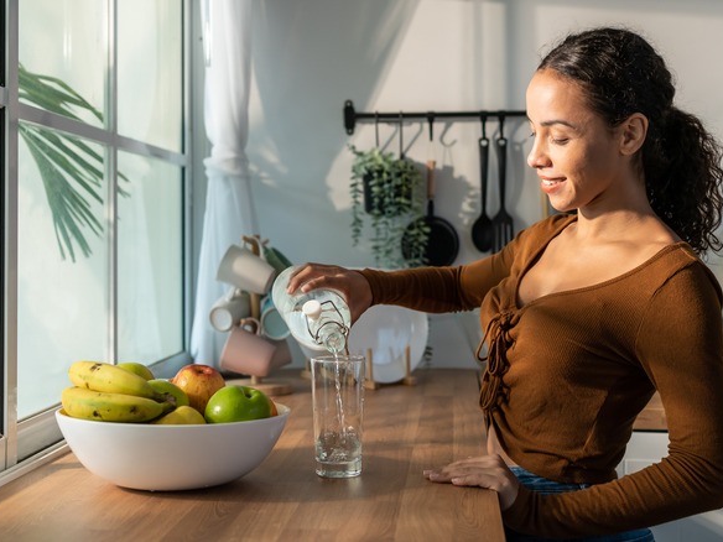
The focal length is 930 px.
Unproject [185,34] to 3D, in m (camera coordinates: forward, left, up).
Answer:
(2.68, 0.51, 0.68)

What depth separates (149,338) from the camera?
2367 millimetres

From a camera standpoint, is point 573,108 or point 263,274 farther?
point 263,274

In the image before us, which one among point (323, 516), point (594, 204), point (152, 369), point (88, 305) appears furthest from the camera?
point (152, 369)

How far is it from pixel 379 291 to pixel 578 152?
1.68ft

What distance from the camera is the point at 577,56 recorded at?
4.13 feet

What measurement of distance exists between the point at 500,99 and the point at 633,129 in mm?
1451

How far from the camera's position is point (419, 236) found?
2.62m

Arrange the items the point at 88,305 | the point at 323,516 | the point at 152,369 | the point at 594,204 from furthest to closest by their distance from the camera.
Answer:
the point at 152,369 → the point at 88,305 → the point at 594,204 → the point at 323,516

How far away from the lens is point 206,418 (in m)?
1.25

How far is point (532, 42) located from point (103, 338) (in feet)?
4.82

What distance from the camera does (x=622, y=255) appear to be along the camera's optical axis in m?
1.27

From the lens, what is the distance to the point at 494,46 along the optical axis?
8.78 ft

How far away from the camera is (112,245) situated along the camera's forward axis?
206 cm

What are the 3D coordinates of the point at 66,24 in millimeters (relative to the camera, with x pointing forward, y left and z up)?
(1840, 581, 486)

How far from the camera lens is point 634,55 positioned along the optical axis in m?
1.25

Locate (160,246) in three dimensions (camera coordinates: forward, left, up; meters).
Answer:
(2.47, 0.53, 0.06)

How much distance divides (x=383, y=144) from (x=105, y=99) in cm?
90

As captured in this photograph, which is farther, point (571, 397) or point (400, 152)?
point (400, 152)

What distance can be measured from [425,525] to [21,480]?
64 centimetres

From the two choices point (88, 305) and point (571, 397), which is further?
point (88, 305)

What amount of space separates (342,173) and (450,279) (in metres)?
1.07

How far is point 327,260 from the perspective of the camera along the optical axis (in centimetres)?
273
